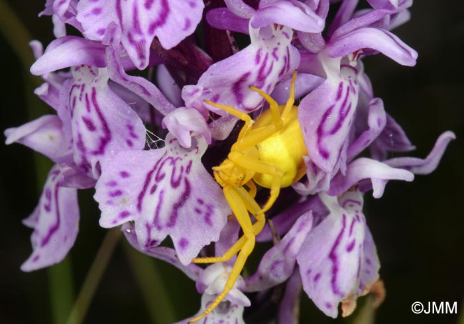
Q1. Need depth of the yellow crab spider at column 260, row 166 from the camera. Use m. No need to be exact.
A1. 0.09 m

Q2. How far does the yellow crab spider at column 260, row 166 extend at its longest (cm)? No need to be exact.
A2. 2 cm

